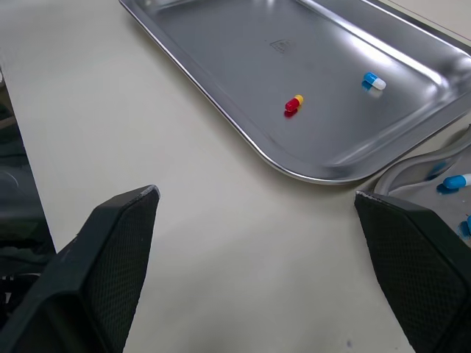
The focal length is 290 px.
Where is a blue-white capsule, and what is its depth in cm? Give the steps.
Position in the image: (370, 77)
Endpoints: (365, 74), (384, 87)
Apparent size = √((384 - 365)² + (87 - 74)²) = 23 px
True size ≈ 1.9 cm
Depth = focal length × true size / apparent size = 290 × 1.9 / 23 = 24.0 cm
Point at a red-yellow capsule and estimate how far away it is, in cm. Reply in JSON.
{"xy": [295, 103], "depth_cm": 21.4}
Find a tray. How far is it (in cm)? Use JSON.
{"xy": [252, 54], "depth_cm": 26.0}
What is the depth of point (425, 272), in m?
0.066
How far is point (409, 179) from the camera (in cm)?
17.2
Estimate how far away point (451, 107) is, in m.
0.186
